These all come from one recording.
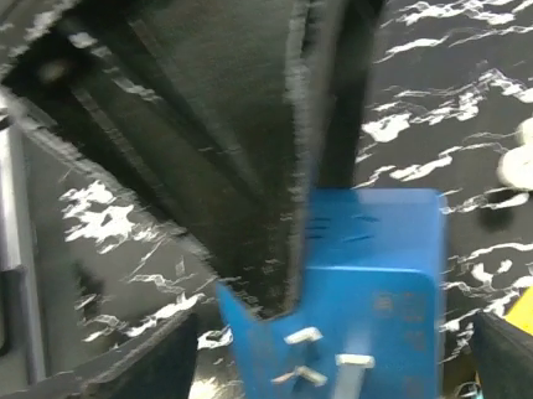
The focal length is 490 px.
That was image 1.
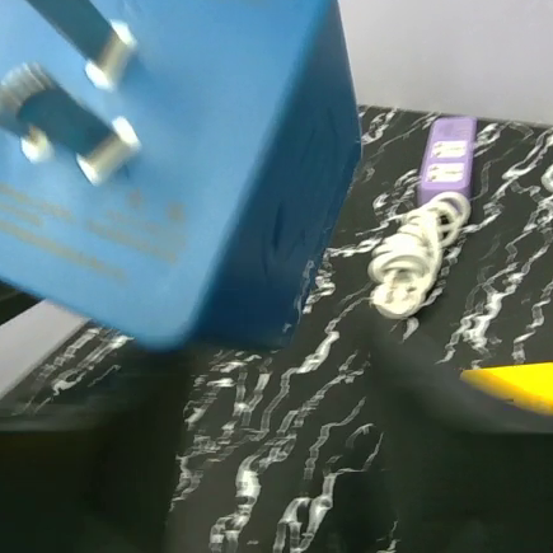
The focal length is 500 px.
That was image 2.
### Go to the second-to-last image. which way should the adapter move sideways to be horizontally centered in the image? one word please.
Left

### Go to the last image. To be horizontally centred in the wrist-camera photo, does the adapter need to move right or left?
Right

